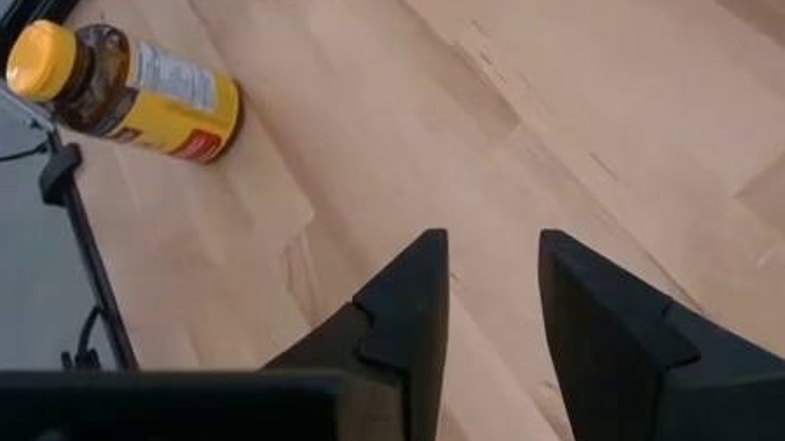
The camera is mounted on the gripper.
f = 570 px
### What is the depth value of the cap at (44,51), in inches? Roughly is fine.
13 in

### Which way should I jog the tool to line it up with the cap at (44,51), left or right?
Left

